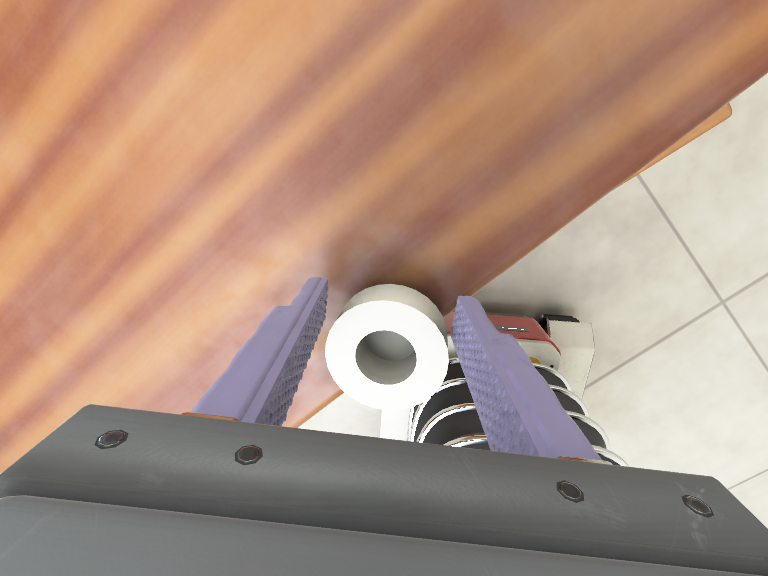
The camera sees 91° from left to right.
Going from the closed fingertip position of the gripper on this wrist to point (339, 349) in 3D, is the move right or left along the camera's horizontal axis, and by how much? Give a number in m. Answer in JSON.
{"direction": "left", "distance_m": 0.028}

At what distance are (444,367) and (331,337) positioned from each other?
63 mm

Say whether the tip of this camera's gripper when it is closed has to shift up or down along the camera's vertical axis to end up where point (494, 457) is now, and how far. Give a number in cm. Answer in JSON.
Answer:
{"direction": "down", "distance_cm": 2.3}

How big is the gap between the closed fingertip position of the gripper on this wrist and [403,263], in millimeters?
28

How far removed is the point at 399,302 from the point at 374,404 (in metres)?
0.065

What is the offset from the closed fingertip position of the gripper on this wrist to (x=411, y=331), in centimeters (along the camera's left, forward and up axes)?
(-1.1, -0.8, -1.2)

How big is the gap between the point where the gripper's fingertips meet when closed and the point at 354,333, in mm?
24

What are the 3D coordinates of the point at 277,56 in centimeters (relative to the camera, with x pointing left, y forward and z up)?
(5.3, 18.9, 11.5)

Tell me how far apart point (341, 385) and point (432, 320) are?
66 millimetres

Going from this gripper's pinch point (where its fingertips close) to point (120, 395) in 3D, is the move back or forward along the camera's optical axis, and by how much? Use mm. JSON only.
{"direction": "forward", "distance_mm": 52}

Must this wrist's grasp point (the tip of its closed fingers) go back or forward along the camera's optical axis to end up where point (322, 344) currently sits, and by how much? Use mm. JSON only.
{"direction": "forward", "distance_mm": 31}

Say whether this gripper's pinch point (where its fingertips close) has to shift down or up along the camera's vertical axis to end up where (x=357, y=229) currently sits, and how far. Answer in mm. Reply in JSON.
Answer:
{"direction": "up", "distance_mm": 43}

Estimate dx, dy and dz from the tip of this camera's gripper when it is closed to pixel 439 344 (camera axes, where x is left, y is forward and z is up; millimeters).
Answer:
(-26, -8, -19)

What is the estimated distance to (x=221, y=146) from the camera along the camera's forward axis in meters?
0.204

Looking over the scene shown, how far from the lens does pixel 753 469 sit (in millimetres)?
1179

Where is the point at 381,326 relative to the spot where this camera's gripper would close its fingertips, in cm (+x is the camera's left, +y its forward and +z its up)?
(0.5, -0.7, -1.0)

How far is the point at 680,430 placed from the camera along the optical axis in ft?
3.764

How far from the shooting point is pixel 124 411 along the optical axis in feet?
0.242

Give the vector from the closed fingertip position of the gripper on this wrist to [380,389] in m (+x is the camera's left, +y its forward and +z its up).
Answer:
(0.006, 0.007, -0.047)

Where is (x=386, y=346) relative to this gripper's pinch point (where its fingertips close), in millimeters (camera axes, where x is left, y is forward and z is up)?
(2, 26, -26)
